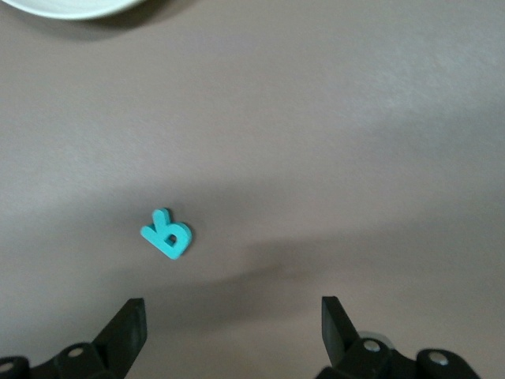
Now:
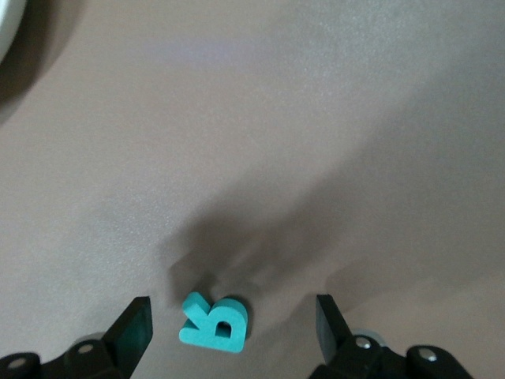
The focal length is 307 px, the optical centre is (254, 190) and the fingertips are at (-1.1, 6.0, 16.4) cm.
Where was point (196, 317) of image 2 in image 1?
[158, 224]
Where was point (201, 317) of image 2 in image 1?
[161, 225]
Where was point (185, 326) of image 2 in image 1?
[148, 226]
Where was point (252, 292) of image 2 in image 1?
[200, 227]
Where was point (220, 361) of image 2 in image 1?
[159, 259]
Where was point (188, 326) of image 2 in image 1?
[150, 226]
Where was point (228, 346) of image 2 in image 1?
[168, 252]
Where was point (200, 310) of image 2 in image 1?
[163, 221]
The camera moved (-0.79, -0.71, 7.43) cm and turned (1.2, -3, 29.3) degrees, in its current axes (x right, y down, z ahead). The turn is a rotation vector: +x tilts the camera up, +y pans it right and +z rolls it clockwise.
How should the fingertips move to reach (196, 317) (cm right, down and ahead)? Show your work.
Same point in image 1: (158, 224)
Lens distortion: small
Without the rotation = (158, 224) rotated by (-1.2, 3, -29.3) degrees = (204, 268)
Parallax in y = 268 - 317 = -49 px
Pixels from centre = 268 - 190 = 78 px
Depth = (focal length * move down - pixels from centre * move ahead) / parallax = (307 * (-0.71) - 78 * 7.43) / (-49) = (-217.97 - 579.54) / (-49) = -797.51 / (-49) = 16.3 cm
Right of the camera = (x - centre x) * depth / focal length = (196 - 254) * 16.3 / 307 = -3.1 cm
Down from the camera = (y - centre y) * depth / focal length = (317 - 190) * 16.3 / 307 = 6.7 cm
Offset = (right, down, depth) - fingertips = (-3.1, 6.7, 16.3) - (-1.1, 6.0, 16.4) = (-2.0, 0.7, -0.1) cm
If I closed now, would that point be between the fingertips? maybe
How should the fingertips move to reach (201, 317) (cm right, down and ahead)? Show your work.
Same point in image 1: (161, 225)
Lens distortion: small
Without the rotation = (161, 225) rotated by (-1.2, 3, -29.3) degrees = (207, 268)
Parallax in y = 268 - 317 = -49 px
Pixels from centre = 268 - 190 = 78 px
Depth = (focal length * move down - pixels from centre * move ahead) / parallax = (307 * (-0.71) - 78 * 7.43) / (-49) = (-217.97 - 579.54) / (-49) = -797.51 / (-49) = 16.3 cm
Right of the camera = (x - centre x) * depth / focal length = (201 - 254) * 16.3 / 307 = -2.8 cm
Down from the camera = (y - centre y) * depth / focal length = (317 - 190) * 16.3 / 307 = 6.7 cm
Offset = (right, down, depth) - fingertips = (-2.8, 6.7, 16.3) - (-1.1, 6.0, 16.4) = (-1.7, 0.7, -0.1) cm
If I closed now, would that point be between the fingertips? yes
